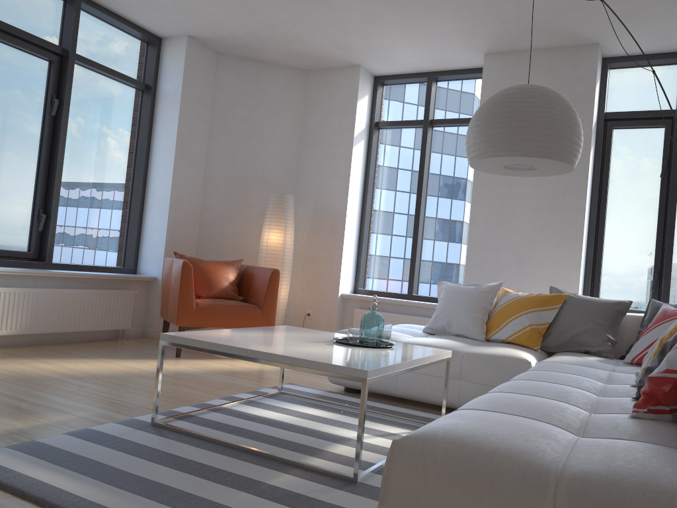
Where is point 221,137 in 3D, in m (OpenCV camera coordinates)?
(-1.23, -1.23, 6.19)

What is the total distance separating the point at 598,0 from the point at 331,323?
3713 mm

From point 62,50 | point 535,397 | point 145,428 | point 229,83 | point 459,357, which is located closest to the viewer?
point 535,397

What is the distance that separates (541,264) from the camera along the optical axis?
5.16 meters

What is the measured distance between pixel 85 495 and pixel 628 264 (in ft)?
15.9

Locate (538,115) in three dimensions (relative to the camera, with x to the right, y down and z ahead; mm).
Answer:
(972, -673, 2849)

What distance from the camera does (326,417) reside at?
322 centimetres

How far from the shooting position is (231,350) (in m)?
2.57

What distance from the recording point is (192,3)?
506 centimetres

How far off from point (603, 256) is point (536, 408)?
154 inches

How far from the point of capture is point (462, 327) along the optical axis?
4.20m

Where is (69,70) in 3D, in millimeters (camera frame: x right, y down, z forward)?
(-2314, -1580, 5048)

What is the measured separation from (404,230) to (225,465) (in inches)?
168

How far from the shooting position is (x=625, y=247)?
5274mm

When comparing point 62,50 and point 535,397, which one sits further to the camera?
point 62,50

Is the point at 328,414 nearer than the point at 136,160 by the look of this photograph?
Yes

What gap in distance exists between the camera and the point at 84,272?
16.5ft

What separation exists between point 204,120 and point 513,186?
3167 millimetres

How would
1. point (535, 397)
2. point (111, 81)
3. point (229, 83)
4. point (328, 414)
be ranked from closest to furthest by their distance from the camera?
point (535, 397)
point (328, 414)
point (111, 81)
point (229, 83)

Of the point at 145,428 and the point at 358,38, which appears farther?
the point at 358,38

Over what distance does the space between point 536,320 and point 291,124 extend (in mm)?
3580

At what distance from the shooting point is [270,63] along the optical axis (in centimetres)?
634

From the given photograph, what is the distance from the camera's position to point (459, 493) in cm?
137
